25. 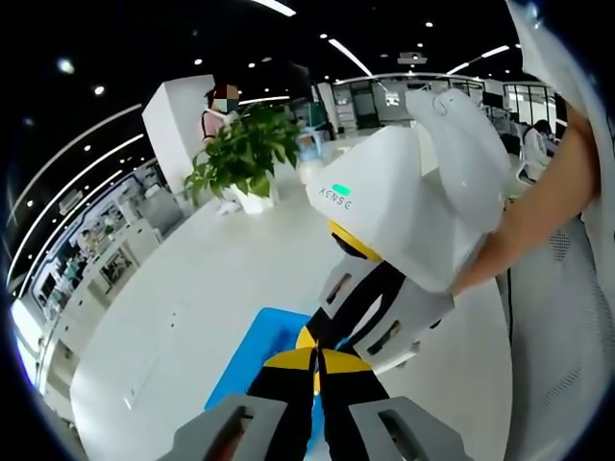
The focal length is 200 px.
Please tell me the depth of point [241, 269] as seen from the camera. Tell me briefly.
The depth of point [241, 269] is 43.4 cm.
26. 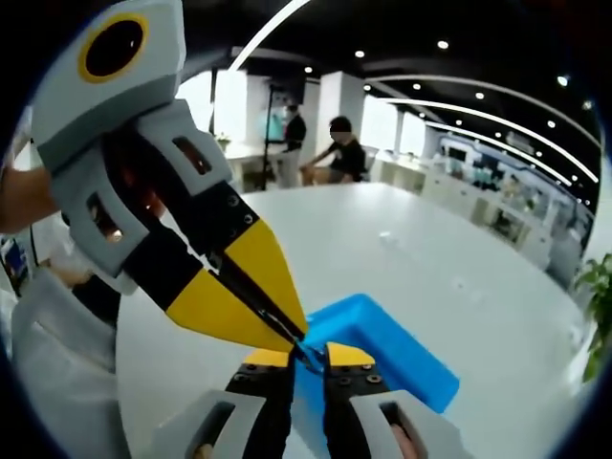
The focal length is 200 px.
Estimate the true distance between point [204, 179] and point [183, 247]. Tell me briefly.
The distance of point [204, 179] from point [183, 247] is about 3.0 cm.
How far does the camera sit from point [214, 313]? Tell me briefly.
Point [214, 313] sits 6.3 cm from the camera.
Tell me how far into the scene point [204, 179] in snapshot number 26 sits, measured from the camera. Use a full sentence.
Point [204, 179] in snapshot number 26 lies at roughly 7.4 cm from the camera.
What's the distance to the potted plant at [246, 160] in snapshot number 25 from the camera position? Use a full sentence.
In camera coordinates, the potted plant at [246, 160] in snapshot number 25 has a depth of 44.6 cm.
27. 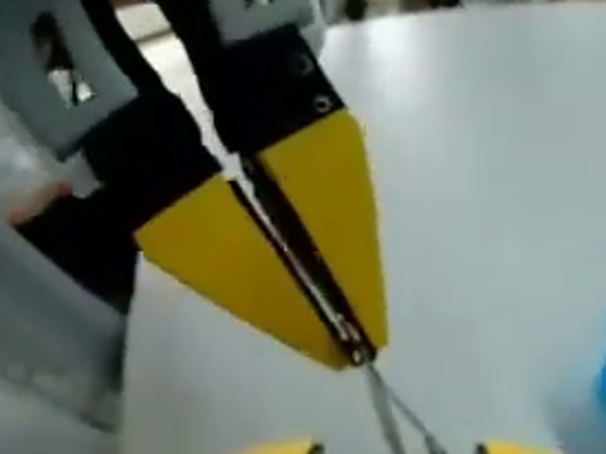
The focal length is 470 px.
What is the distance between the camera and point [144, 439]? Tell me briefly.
Point [144, 439] has a depth from the camera of 21.2 cm.
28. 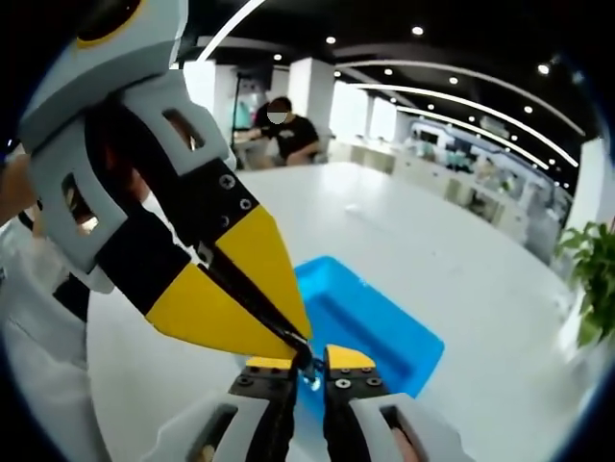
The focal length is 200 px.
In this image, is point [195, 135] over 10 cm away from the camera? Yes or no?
no
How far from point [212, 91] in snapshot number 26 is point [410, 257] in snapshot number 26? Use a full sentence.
The direct distance between point [410, 257] in snapshot number 26 and point [212, 91] in snapshot number 26 works out to 98.8 cm.
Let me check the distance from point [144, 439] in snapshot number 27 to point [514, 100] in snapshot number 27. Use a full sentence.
Measured point to point, point [144, 439] in snapshot number 27 and point [514, 100] in snapshot number 27 are 40.3 cm apart.
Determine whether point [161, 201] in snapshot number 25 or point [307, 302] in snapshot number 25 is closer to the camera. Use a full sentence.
Comparing point [161, 201] in snapshot number 25 and point [307, 302] in snapshot number 25, the smaller distance from the camera belongs to point [307, 302] in snapshot number 25.
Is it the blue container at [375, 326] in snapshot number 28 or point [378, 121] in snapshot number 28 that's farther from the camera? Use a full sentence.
Of the blue container at [375, 326] in snapshot number 28 and point [378, 121] in snapshot number 28, the one farther from the camera is point [378, 121] in snapshot number 28.
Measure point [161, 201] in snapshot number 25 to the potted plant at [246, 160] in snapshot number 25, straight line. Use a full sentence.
From point [161, 201] in snapshot number 25 to the potted plant at [246, 160] in snapshot number 25 it is 225.9 cm.
